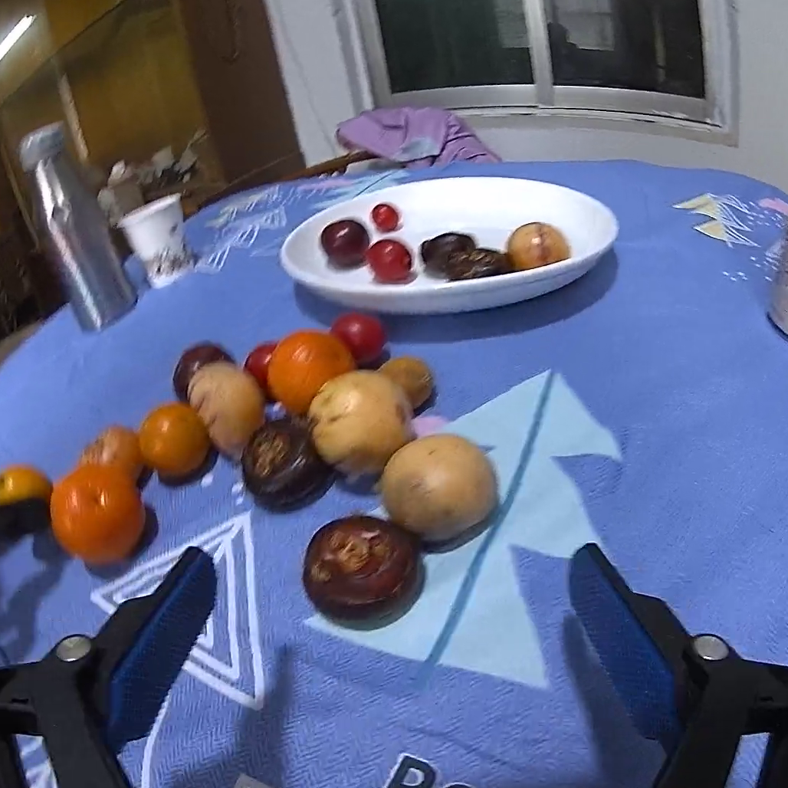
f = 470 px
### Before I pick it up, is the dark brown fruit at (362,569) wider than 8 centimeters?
Nope.

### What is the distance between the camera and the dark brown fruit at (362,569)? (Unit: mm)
Approximately 153 millimeters.

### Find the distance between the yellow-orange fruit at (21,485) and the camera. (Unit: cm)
It's about 17.8 centimeters away.

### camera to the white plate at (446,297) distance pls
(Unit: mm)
Estimated at 254 millimeters.

